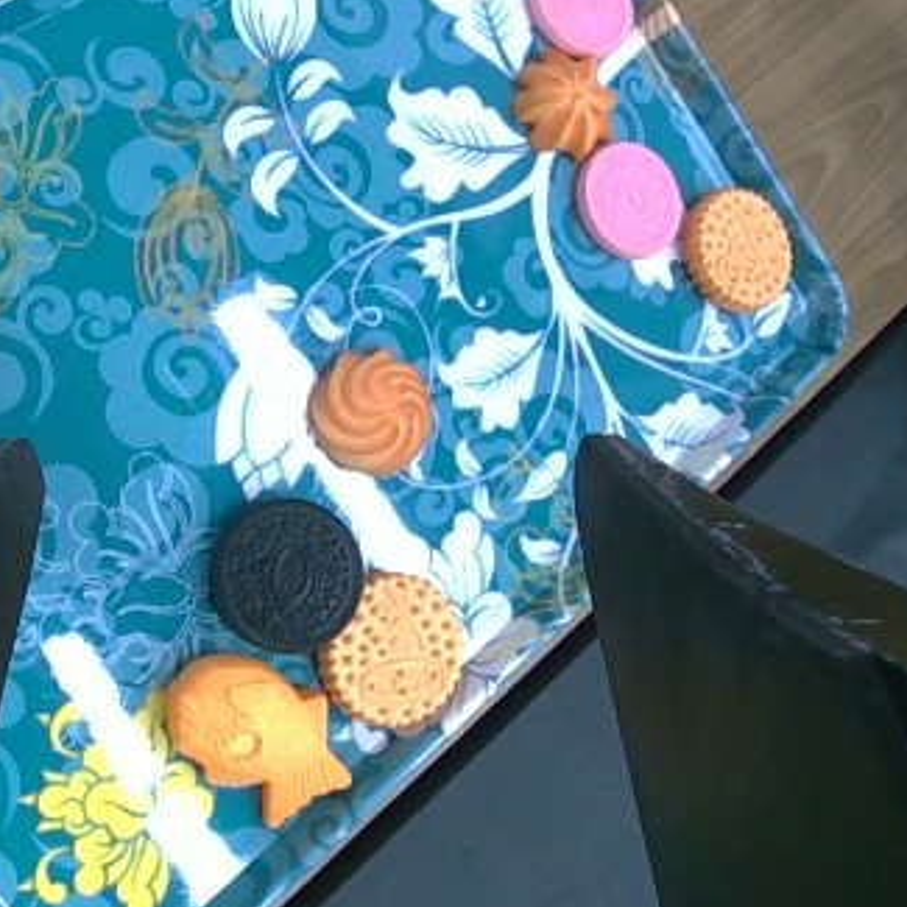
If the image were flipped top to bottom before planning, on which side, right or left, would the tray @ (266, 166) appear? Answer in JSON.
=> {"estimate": "left"}
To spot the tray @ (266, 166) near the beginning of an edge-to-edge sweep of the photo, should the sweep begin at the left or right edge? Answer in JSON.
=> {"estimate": "left"}
